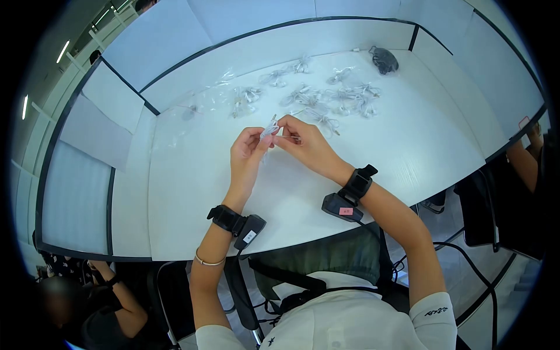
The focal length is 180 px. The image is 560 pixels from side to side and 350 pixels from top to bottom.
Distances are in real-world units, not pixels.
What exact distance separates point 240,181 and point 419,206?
961 mm

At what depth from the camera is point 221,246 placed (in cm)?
28.0

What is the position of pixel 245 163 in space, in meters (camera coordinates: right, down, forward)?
(-0.058, -0.016, 0.274)

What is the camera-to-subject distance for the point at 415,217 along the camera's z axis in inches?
9.51

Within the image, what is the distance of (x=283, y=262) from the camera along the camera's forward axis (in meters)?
0.418

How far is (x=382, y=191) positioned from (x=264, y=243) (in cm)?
22.8

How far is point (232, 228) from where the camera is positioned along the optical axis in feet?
0.931

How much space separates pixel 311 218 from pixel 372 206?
0.113 meters

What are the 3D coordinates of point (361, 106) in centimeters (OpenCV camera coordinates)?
(18.1, -15.6, 36.7)

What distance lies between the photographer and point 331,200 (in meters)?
0.273

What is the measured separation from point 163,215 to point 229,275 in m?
0.231

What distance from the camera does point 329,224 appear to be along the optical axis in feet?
1.020

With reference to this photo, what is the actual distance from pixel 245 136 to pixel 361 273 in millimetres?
395

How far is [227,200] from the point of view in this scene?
0.927 feet

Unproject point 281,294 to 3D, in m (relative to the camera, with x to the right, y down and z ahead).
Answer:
(-0.003, 0.292, 0.366)

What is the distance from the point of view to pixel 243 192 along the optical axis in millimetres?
279

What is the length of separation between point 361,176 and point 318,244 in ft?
0.754

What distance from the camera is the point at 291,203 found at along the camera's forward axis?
0.333m
